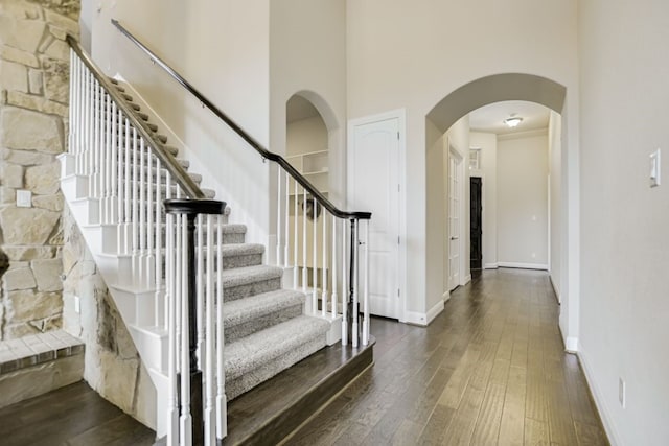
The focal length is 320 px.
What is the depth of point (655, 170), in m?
1.158
